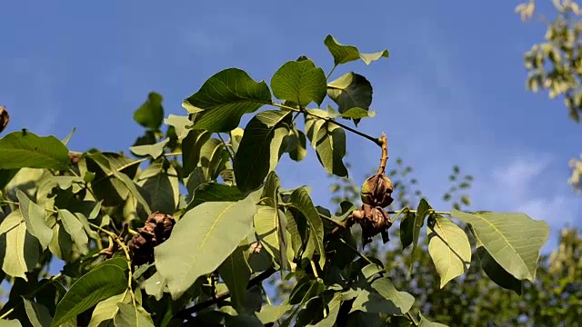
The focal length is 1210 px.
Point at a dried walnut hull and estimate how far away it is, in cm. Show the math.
Location: (150, 237)
Edge pixels: (133, 262), (167, 214)
Span in pixels = √((167 − 133)² + (262 − 214)²) = 59 px
Actual span ≈ 5.7 cm
Distance = focal length × actual span ÷ span in pixels = 1210 × 5.7 ÷ 59 = 116.9 cm
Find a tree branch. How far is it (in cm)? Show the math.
Location: (223, 295)
Edge pixels: (175, 316), (275, 270)
Span in pixels = √((275 − 175)² + (316 − 270)²) = 110 px
Actual span ≈ 11.2 cm
Distance = focal length × actual span ÷ span in pixels = 1210 × 11.2 ÷ 110 = 123.2 cm
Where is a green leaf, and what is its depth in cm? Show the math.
Location: (203, 242)
Edge pixels: (164, 276), (252, 197)
Span in pixels = √((252 − 164)² + (276 − 197)²) = 118 px
Actual span ≈ 9.1 cm
Distance = focal length × actual span ÷ span in pixels = 1210 × 9.1 ÷ 118 = 93.3 cm
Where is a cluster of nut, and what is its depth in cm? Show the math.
Location: (375, 208)
Edge pixels: (369, 242), (379, 173)
Span in pixels = √((379 − 369)² + (242 − 173)²) = 70 px
Actual span ≈ 6.4 cm
Distance = focal length × actual span ÷ span in pixels = 1210 × 6.4 ÷ 70 = 110.6 cm
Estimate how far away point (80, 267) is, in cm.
127.4
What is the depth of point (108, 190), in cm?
145.9
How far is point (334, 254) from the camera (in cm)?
121.2
